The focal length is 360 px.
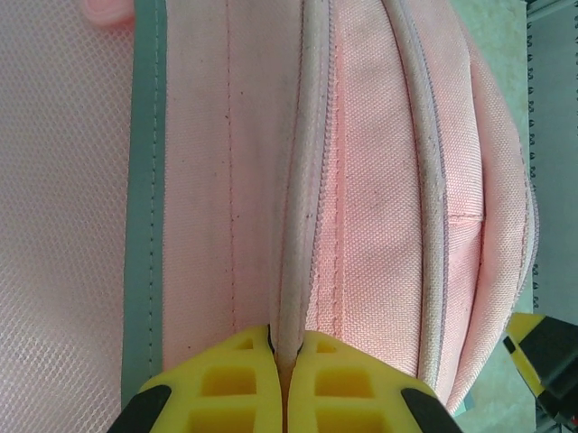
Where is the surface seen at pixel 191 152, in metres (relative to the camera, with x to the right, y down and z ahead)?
(-0.026, -0.019, 0.101)

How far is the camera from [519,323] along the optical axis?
32.9 centimetres

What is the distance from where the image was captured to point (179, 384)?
6.4cm

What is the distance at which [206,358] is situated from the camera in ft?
0.24

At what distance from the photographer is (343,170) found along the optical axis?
0.327 feet

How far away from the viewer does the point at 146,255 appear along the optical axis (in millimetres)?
101

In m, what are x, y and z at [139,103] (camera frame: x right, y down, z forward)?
(-0.041, -0.033, 0.101)

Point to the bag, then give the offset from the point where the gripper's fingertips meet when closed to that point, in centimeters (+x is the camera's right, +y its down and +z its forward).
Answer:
(388, 180), offset (3.0, -4.6, 1.1)

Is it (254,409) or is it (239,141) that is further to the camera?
(239,141)

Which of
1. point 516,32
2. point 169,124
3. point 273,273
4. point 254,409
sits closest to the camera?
point 254,409

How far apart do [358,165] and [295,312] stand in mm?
47

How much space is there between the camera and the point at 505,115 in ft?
0.42

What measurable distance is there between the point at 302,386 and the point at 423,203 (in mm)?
67

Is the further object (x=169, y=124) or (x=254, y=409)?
(x=169, y=124)

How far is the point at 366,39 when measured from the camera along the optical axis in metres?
0.10

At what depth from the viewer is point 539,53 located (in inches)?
24.92

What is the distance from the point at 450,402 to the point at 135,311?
116mm

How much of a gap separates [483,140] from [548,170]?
63.6cm
